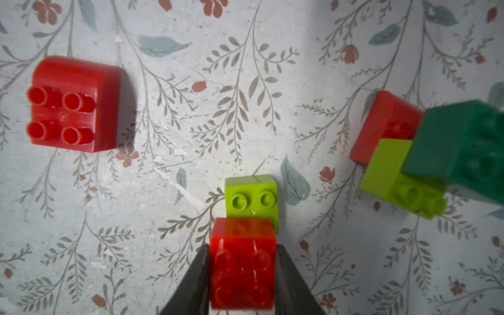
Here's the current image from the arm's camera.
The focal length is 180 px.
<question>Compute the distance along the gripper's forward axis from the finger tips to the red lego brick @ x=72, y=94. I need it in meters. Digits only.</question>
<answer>0.029</answer>
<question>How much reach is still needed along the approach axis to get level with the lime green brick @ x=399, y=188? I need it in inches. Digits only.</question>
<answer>0.4</answer>
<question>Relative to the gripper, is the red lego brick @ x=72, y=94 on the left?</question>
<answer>yep</answer>
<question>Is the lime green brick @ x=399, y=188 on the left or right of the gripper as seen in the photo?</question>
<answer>right</answer>
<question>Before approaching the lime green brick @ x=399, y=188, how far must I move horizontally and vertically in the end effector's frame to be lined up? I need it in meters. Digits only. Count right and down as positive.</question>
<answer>(0.078, -0.033)</answer>
